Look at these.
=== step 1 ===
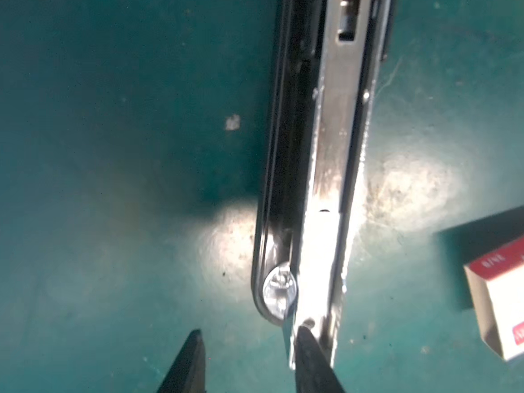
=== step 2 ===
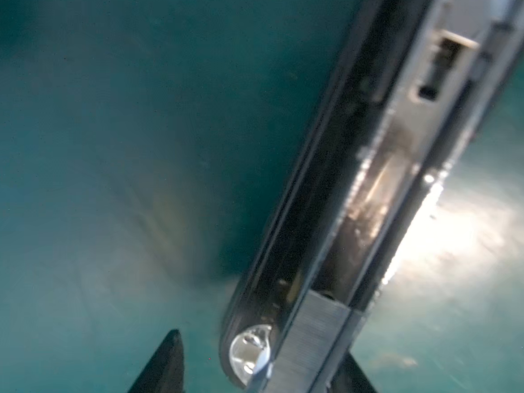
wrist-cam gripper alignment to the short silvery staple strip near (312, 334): right: 1.5 centimeters, up: 2.4 centimeters
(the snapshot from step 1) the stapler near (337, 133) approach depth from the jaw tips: 2.4 centimeters
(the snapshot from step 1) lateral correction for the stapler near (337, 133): right: 2.8 centimeters
